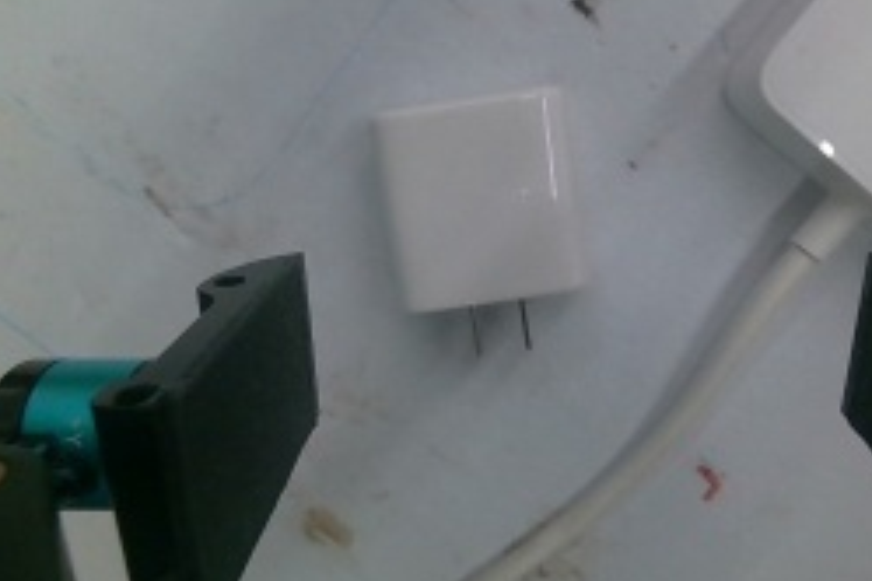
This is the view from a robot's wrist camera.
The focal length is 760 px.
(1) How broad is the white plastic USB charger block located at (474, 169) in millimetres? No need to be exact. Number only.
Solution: 43
